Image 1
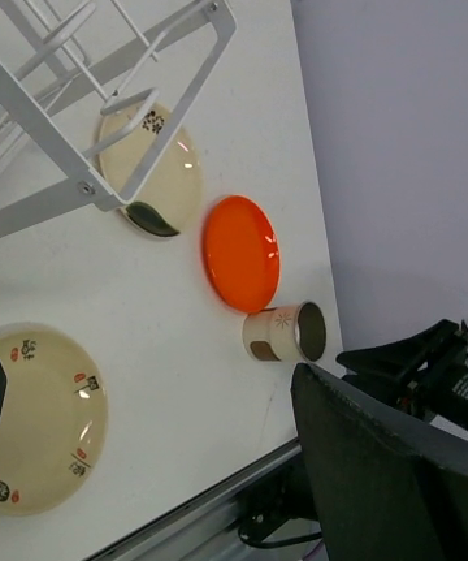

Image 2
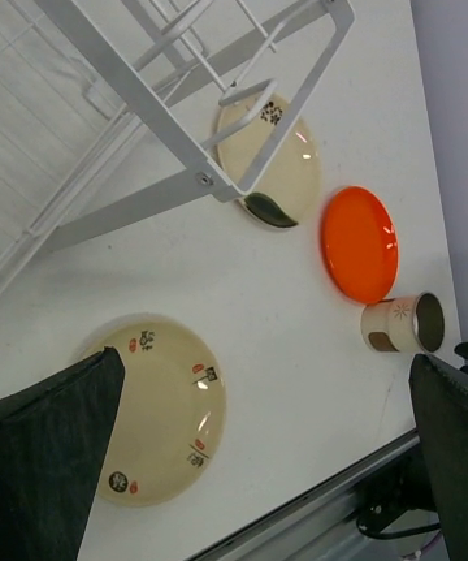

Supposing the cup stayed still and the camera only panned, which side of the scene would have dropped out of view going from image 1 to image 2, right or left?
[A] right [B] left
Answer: [A] right
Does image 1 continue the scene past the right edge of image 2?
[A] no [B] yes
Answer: [B] yes
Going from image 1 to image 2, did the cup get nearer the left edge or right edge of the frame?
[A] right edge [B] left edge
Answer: [A] right edge
